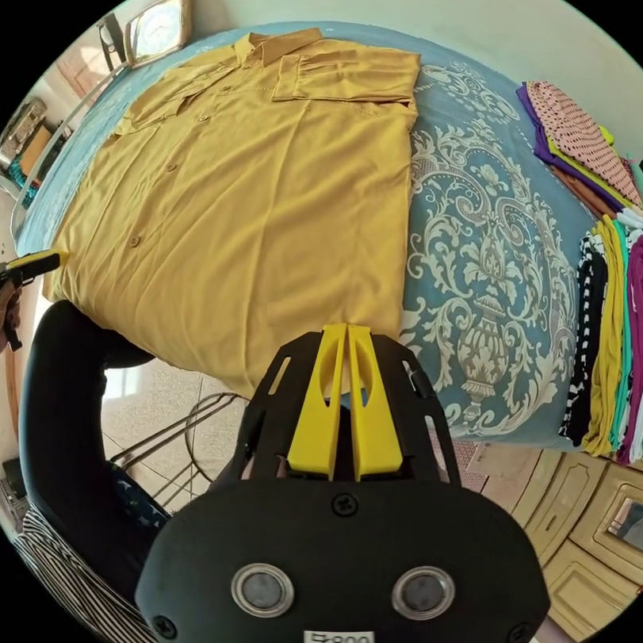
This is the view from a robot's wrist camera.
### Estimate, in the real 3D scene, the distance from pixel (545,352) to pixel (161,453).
Going straight from pixel (545,352) to pixel (161,453) covers 1403 mm.

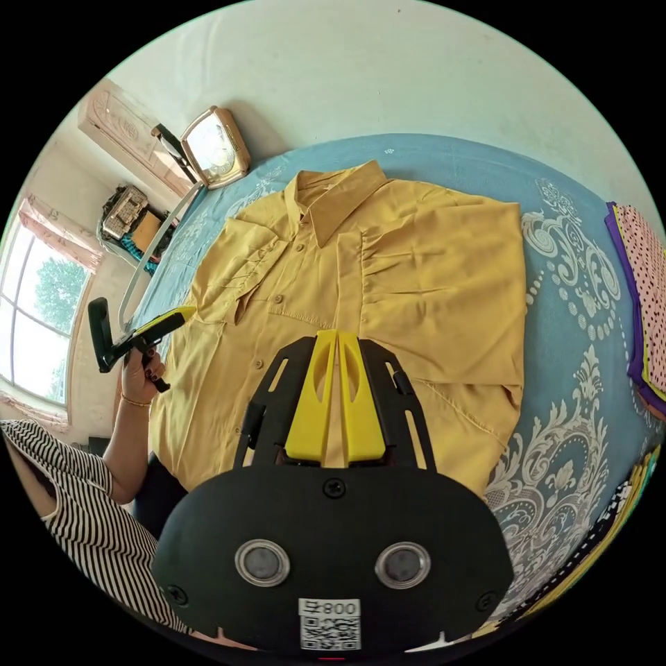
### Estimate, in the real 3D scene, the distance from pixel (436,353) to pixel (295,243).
Going straight from pixel (436,353) to pixel (295,243) covers 290 mm.

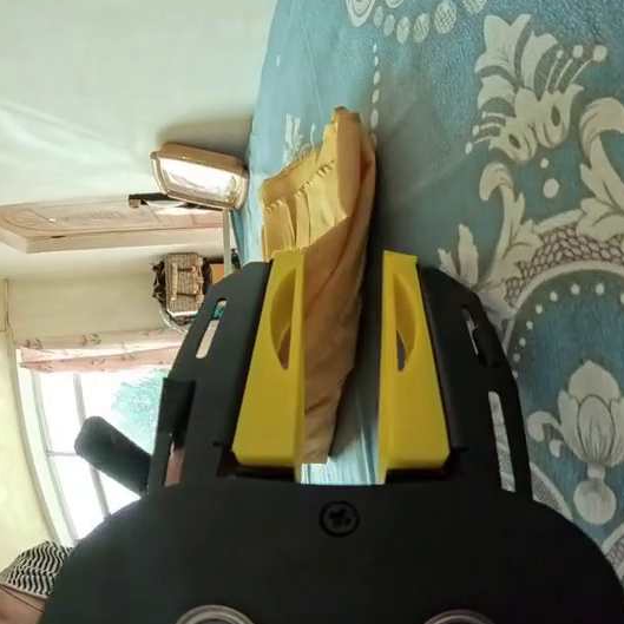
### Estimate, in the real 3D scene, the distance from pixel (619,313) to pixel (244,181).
Going straight from pixel (619,313) to pixel (244,181) covers 1163 mm.

